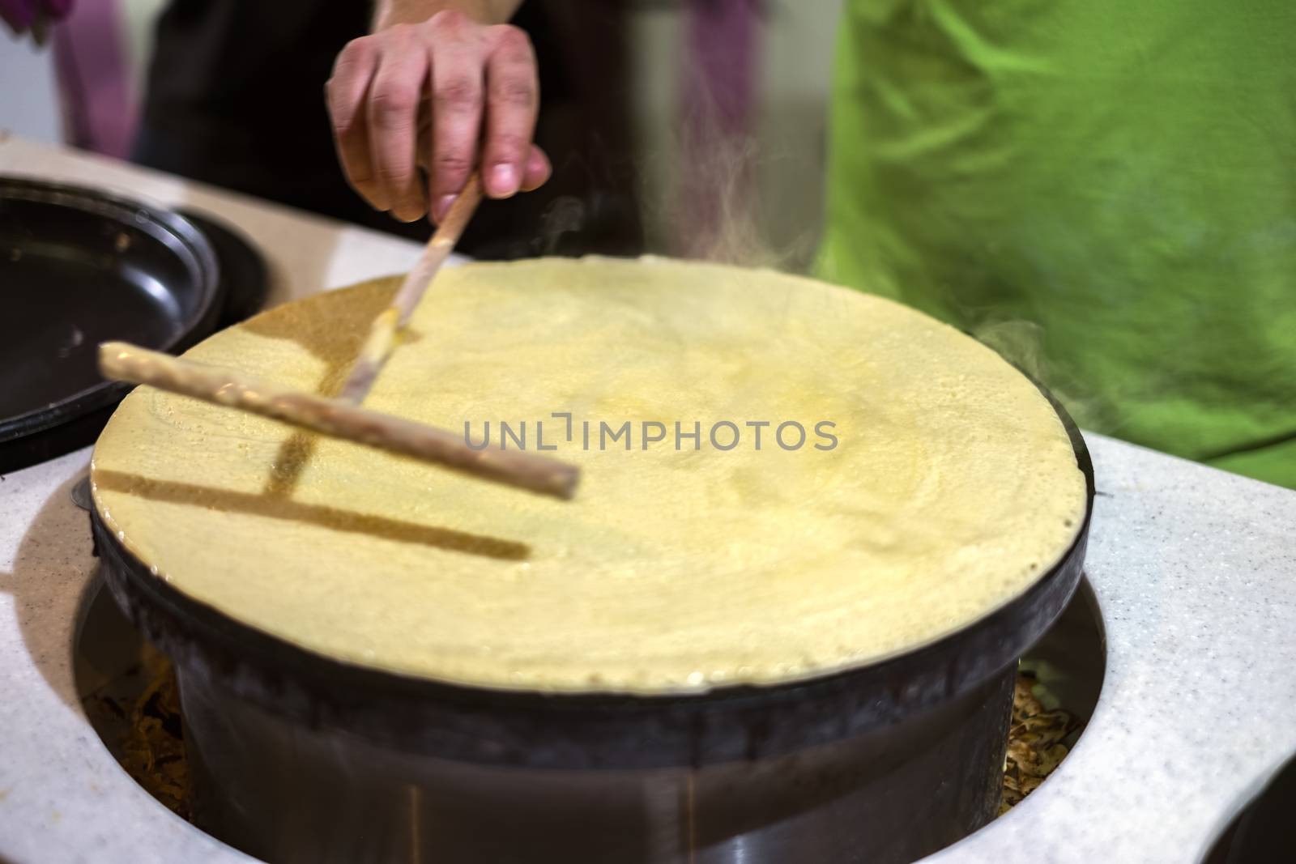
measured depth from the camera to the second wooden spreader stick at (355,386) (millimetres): 687
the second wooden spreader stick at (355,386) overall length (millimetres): 180
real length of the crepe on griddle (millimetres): 385
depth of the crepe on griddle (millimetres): 703
